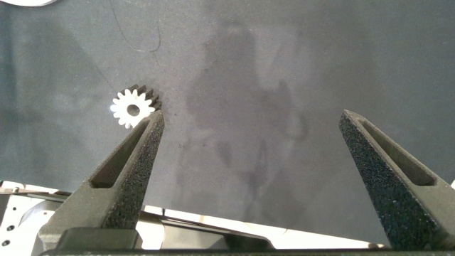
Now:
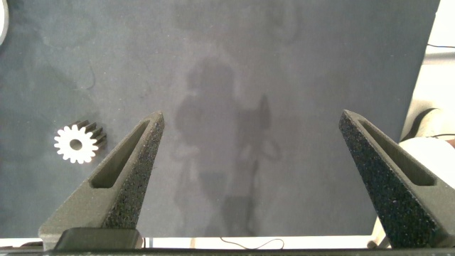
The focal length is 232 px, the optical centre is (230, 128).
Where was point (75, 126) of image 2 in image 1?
[135, 91]
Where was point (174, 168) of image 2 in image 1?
[224, 148]
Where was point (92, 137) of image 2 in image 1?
[150, 105]
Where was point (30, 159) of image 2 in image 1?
[82, 116]
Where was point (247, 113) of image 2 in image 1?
[314, 104]
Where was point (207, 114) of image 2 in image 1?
[272, 99]
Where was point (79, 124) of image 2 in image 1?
[138, 89]
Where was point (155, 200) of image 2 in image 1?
[198, 177]
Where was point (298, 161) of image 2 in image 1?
[355, 162]
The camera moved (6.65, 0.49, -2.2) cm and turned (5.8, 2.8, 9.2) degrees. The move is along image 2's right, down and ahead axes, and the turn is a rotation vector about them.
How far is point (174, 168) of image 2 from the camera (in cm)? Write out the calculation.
Same point in image 1: (224, 148)
Lens distortion: small
Without the rotation = (224, 148) rotated by (-5.8, -2.8, -9.2) degrees = (218, 174)
Parallax in x = 218 - 174 = 44 px
Pixels from centre = 218 - 230 = -12 px
Depth = (focal length * move right - pixels from centre * move ahead) / parallax = (232 * 6.65 - (-12) * (-2.2)) / 44 = (1542.8 - 26.4) / 44 = 1516.4 / 44 = 34.5 cm
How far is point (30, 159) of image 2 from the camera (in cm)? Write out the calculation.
Same point in image 1: (82, 116)
Lens distortion: small
Without the rotation = (82, 116) rotated by (-5.8, -2.8, -9.2) degrees = (67, 165)
Parallax in x = 67 - 30 = 37 px
Pixels from centre = 67 - 230 = -163 px
Depth = (focal length * move right - pixels from centre * move ahead) / parallax = (232 * 6.65 - (-163) * (-2.2)) / 37 = (1542.8 - 358.6) / 37 = 1184.2 / 37 = 32.0 cm
